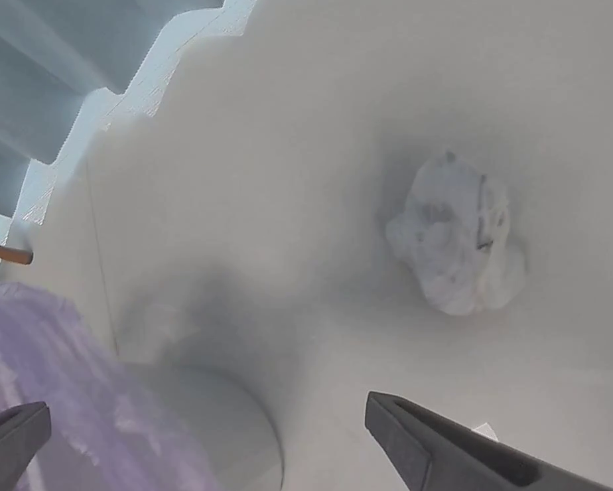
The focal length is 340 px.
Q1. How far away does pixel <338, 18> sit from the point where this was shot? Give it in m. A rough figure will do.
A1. I'd estimate 0.39 m.

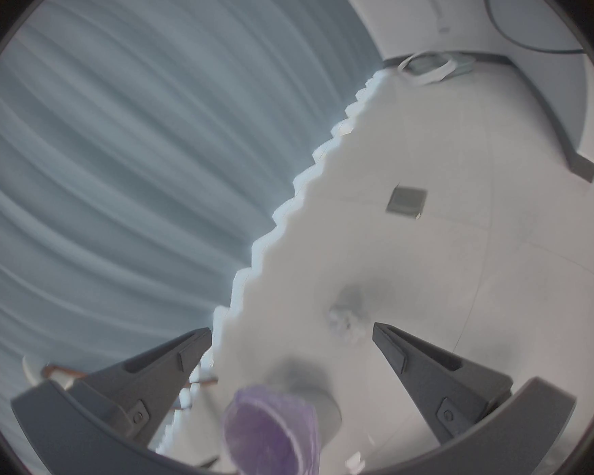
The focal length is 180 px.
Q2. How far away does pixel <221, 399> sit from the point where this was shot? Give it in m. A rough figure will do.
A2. I'd estimate 0.54 m.

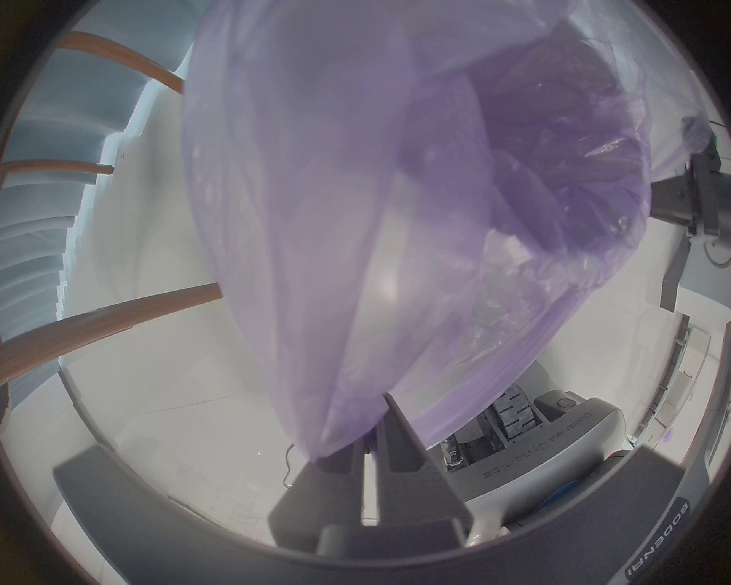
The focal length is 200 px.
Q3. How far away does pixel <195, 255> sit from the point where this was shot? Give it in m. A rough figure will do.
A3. I'd estimate 0.29 m.

